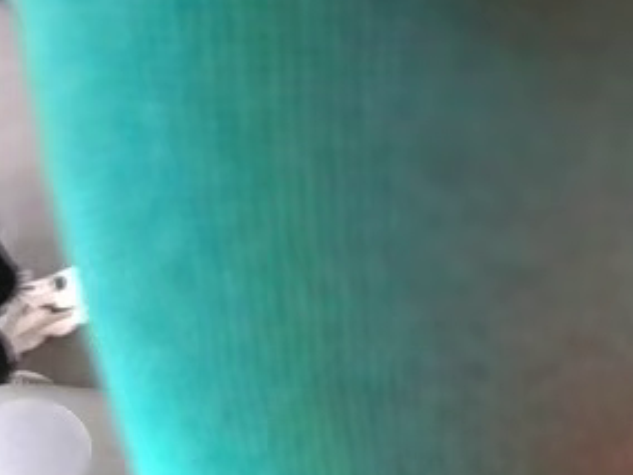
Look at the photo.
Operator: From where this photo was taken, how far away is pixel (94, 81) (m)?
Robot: From where the picture was taken, pixel (94, 81) is about 0.062 metres away.
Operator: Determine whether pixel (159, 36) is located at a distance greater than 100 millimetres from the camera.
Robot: no
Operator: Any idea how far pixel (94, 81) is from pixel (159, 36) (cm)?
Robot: Pixel (94, 81) and pixel (159, 36) are 0.8 centimetres apart.
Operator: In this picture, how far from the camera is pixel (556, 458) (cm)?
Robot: From the lens, pixel (556, 458) is about 6.9 centimetres away.
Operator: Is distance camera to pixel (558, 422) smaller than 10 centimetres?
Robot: yes
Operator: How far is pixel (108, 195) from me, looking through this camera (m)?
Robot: The estimated depth of pixel (108, 195) from the camera is 0.066 metres.
